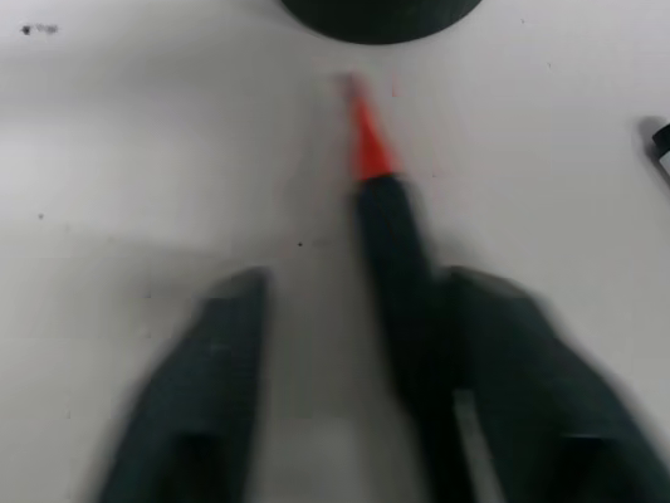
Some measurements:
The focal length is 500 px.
Measured from the camera, is point <397, 381> farther than point <21, 43>?
No
Give me the range from the camera to point <366, 150>.
11.3cm
Please determine how far apart point <392, 161> and point <21, 43> are.
10.1cm
does the camera sit more than 6cm from point <254, 189>
Yes
If I'm looking through this camera, how far away is point <204, 254>?
10.5cm
Need depth of point <392, 161> from the camera.
11.2cm
What's the camera's distance to point <102, 341>?
9.8cm
